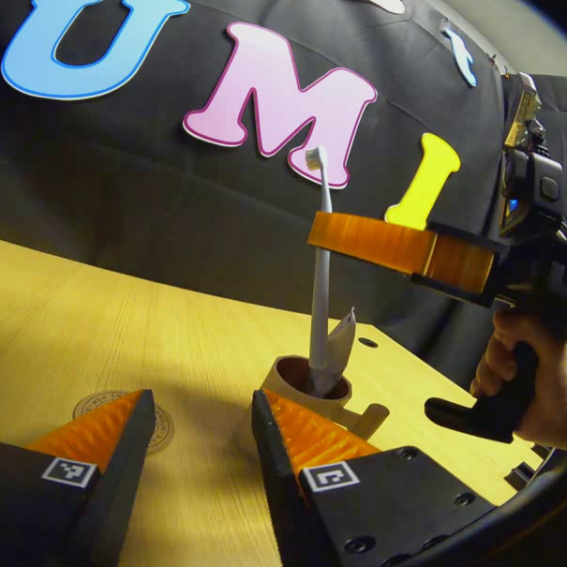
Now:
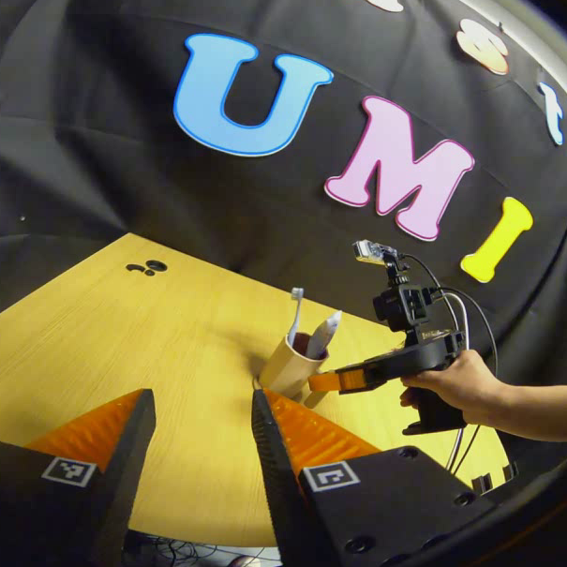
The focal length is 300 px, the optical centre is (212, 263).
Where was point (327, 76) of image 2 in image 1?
[183, 7]
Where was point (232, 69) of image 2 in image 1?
[73, 14]
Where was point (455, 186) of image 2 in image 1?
[358, 121]
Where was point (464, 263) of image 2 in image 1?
[389, 216]
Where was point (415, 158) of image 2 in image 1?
[301, 86]
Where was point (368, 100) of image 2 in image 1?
[234, 26]
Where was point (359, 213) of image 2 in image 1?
[236, 155]
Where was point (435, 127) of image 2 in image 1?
[322, 55]
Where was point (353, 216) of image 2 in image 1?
[229, 160]
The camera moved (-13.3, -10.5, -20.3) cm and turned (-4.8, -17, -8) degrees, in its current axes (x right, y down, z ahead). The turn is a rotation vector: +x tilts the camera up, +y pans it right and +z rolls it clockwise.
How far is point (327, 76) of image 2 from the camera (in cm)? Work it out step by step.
Same point in image 1: (183, 7)
Lens distortion: too large to triangulate
Depth ~ 51.6 cm
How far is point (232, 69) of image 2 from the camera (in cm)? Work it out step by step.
Same point in image 1: (73, 14)
Lens distortion: too large to triangulate
Depth ~ 53.8 cm
